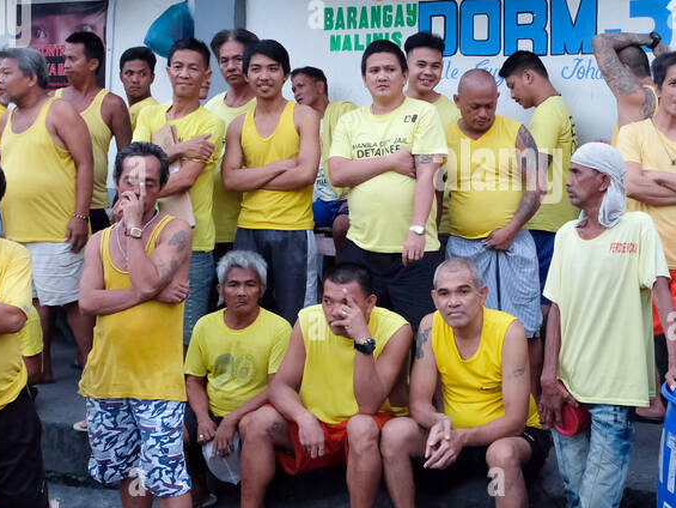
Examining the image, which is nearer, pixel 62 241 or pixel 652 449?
pixel 652 449

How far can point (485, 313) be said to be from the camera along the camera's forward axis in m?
4.34

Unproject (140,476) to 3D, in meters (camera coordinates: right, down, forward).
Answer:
(-0.79, 0.90, 4.43)

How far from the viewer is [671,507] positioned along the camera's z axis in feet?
10.8

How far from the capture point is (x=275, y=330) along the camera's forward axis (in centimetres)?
502

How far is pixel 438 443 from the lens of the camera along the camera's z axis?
13.8ft

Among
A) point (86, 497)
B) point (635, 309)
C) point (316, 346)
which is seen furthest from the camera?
point (86, 497)

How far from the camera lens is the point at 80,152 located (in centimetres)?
598

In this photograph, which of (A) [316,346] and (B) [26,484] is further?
(A) [316,346]

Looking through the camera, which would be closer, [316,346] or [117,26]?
[316,346]

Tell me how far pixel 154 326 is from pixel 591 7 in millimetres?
3356

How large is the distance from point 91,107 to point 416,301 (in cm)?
252

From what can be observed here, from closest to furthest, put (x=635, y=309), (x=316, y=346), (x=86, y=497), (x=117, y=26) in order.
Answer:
(x=635, y=309) → (x=316, y=346) → (x=86, y=497) → (x=117, y=26)

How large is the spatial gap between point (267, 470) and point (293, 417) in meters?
0.31

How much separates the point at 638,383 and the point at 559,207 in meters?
1.96

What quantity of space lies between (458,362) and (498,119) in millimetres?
1706

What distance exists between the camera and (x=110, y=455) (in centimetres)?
445

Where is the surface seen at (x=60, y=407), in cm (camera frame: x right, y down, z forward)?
(-155, 87, 627)

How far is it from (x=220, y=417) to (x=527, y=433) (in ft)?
5.12

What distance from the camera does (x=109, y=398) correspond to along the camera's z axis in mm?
4372

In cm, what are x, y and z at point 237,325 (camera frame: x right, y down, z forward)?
(-46, 33, 499)

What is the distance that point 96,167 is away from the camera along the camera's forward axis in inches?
257

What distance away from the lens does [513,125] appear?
5434mm
